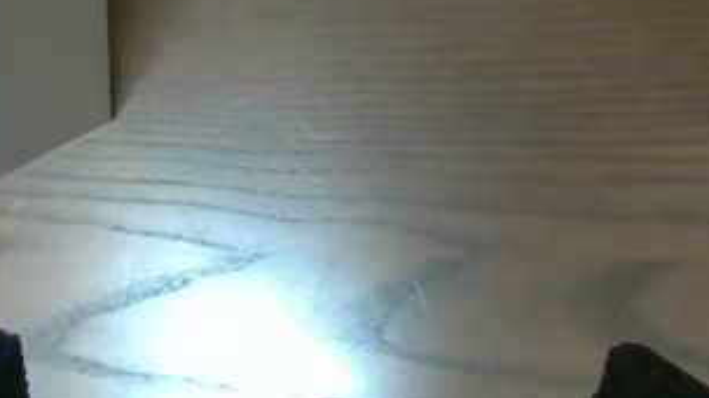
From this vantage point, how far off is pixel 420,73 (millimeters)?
Its depth is about 294 mm.
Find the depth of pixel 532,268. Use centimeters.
That's 31.4 cm.
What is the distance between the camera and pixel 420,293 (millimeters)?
Estimated at 318 mm.
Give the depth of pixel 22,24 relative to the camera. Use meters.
About 0.217 m.
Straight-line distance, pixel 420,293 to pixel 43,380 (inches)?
Estimated: 6.6 in.
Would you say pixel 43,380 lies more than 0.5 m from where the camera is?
No
